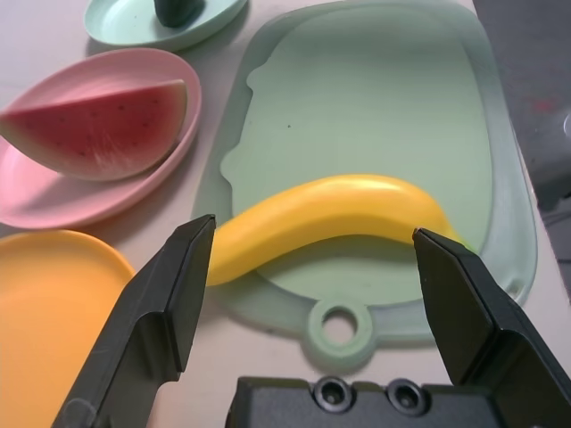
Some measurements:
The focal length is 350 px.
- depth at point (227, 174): 27 cm
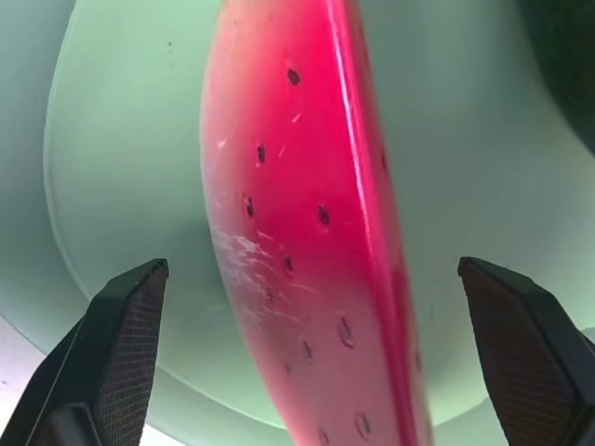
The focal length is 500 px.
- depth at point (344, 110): 8 cm
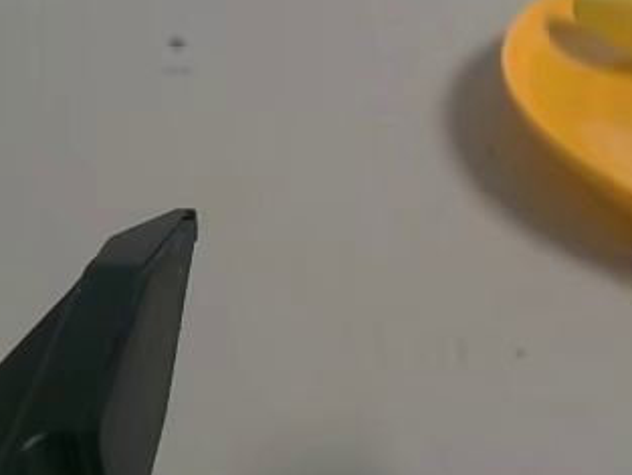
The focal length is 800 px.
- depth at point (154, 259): 11 cm
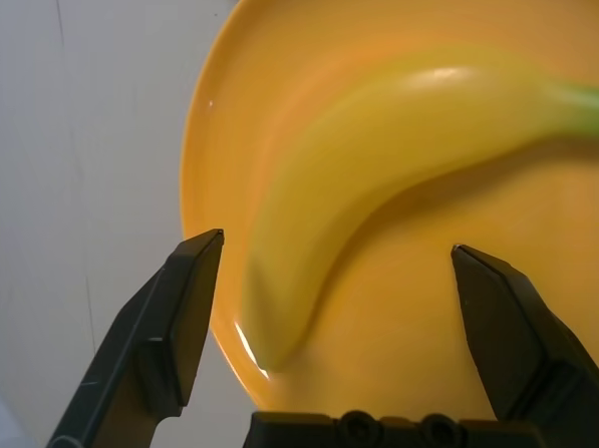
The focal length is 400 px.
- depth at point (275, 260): 15 cm
